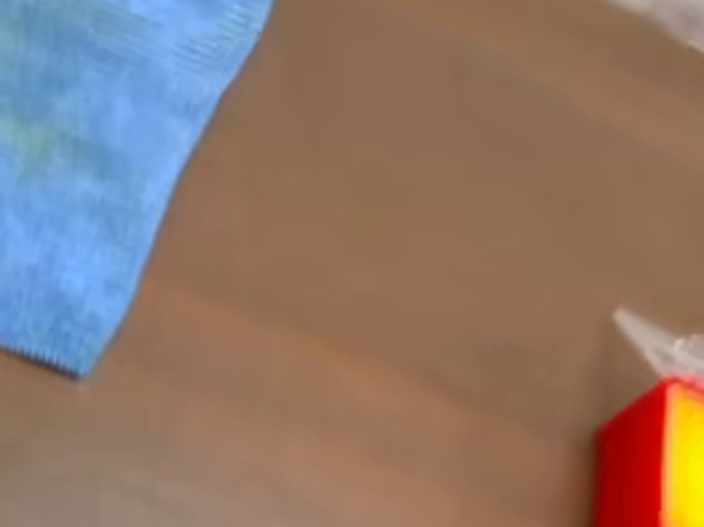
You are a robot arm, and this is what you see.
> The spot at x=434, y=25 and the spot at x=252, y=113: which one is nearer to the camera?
Looks like the spot at x=252, y=113.
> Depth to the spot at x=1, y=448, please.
Roughly 335 mm from the viewpoint.
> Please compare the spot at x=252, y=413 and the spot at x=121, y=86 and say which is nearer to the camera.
It looks like the spot at x=252, y=413 is nearer.
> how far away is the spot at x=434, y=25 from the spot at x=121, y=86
Just about 237 mm.
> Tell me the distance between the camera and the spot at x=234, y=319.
Approximately 409 mm.
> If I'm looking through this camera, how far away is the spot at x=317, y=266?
The camera is 447 mm from the spot at x=317, y=266.
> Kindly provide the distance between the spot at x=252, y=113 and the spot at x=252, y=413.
Estimated: 183 mm.
